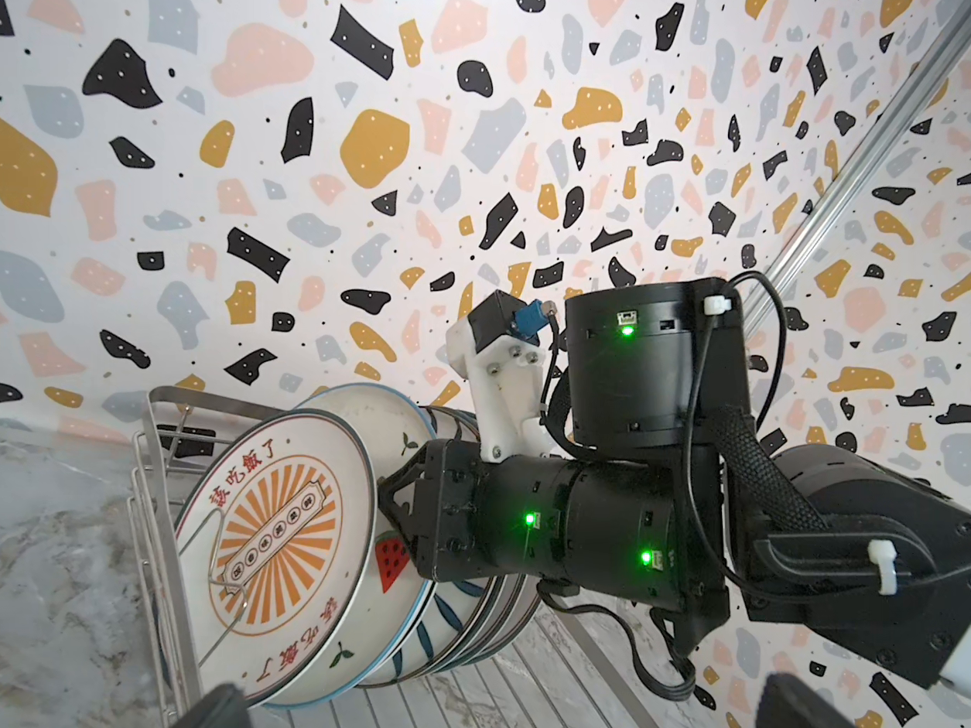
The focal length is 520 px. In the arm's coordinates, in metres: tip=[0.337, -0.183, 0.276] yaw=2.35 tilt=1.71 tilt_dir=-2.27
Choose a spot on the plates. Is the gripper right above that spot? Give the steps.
Plates: pixel (274, 538)
Going straight down, the gripper lands: below the image
Gap right in the image: about -0.075 m
Gap up in the image: about 0.236 m
Image right, in the arm's axes = (cos(yaw), sin(yaw)) = (cos(2.35), sin(2.35)) = (-0.703, 0.711)
Image up, in the arm's axes = (-sin(yaw), cos(yaw)) = (-0.711, -0.703)
Move = gap right * image right + gap up * image up = -0.075 * (-0.703, 0.711) + 0.236 * (-0.711, -0.703) = (-0.115, -0.219) m
Goal = tip + move = (0.337, -0.183) + (-0.115, -0.219) = (0.222, -0.402) m
Distance to move = sqrt((-0.115)^2 + (-0.219)^2) = 0.247 m
Lined up (within 0.02 m)? 0.247 >= 0.02, so no
